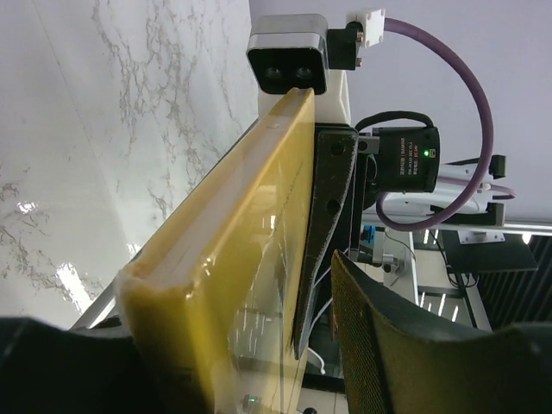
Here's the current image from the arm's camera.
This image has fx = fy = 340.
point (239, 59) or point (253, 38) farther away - Point (239, 59)
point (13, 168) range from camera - 229 mm
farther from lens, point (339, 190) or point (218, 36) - Point (218, 36)
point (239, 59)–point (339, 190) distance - 527 mm
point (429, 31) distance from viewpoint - 665 mm
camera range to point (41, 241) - 253 mm
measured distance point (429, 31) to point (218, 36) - 424 mm
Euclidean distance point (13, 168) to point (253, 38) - 188 mm
